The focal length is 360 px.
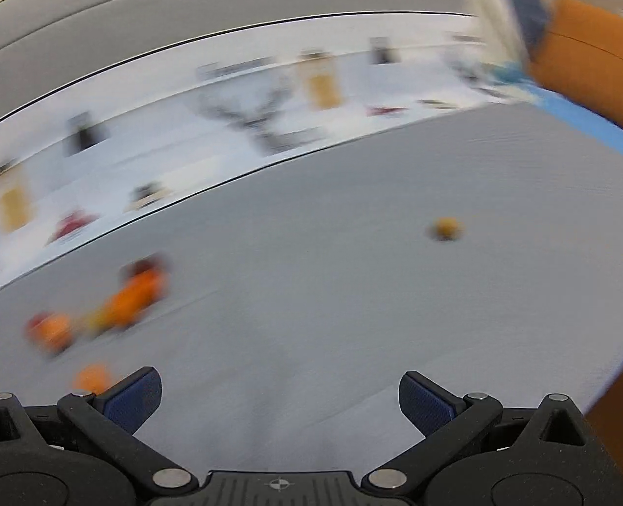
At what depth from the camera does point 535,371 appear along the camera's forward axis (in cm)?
27.3

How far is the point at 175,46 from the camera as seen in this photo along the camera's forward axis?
534 mm

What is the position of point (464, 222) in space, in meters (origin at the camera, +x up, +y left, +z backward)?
(0.041, -0.197, -0.442)

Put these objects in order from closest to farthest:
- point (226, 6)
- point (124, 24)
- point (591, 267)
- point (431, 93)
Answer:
point (591, 267), point (124, 24), point (226, 6), point (431, 93)

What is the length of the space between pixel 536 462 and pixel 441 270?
346 mm

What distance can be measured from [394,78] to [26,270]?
0.814 metres

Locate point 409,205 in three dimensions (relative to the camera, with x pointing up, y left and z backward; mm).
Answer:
(64, -132, -478)

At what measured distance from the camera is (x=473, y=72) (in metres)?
0.830

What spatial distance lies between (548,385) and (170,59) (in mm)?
696

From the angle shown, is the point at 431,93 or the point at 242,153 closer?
the point at 242,153

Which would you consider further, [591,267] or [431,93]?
[431,93]

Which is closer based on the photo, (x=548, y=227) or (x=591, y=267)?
(x=591, y=267)

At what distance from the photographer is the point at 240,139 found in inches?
24.98

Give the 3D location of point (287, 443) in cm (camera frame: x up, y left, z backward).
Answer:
(-14.6, 1.7, -25.5)

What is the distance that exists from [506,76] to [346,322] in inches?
39.25

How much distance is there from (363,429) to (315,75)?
63.3cm

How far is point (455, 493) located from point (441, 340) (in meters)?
0.285

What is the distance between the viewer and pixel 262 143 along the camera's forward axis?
2.093 feet

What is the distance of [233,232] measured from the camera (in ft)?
1.549

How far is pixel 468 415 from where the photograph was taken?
3.08 inches

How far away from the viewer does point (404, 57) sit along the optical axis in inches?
28.79

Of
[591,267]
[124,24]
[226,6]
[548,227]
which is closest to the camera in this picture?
[591,267]

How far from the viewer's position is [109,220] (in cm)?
52.9
